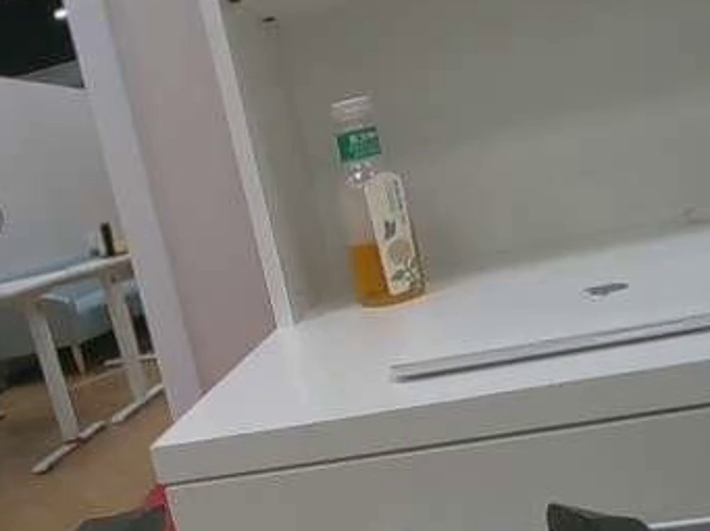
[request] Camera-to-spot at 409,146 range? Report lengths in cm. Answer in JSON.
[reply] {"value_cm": 99.5}
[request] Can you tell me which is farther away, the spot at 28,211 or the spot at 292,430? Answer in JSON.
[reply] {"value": "spot at 28,211"}
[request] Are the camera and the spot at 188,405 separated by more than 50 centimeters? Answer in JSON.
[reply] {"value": true}
